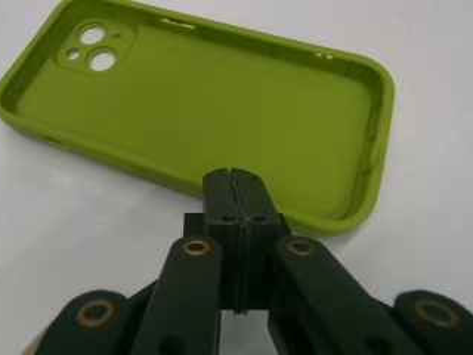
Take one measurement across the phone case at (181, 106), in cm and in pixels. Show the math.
Real size ≈ 15.3 cm
Endpoints: (13, 65), (383, 157)
Size in pixels = sqrt((383 - 13)^2 + (157 - 65)^2) = 381 px
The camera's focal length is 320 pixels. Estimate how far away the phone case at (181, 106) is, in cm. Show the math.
Distance = focal length * real size / size in pixels = 320 * 15.3 / 381 = 12.9 cm
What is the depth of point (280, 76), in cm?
13.9
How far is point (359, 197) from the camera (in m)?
0.114
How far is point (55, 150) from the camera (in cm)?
13.3
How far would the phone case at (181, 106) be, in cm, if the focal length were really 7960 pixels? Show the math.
Distance = focal length * real size / size in pixels = 7960 * 15.3 / 381 = 319.7 cm
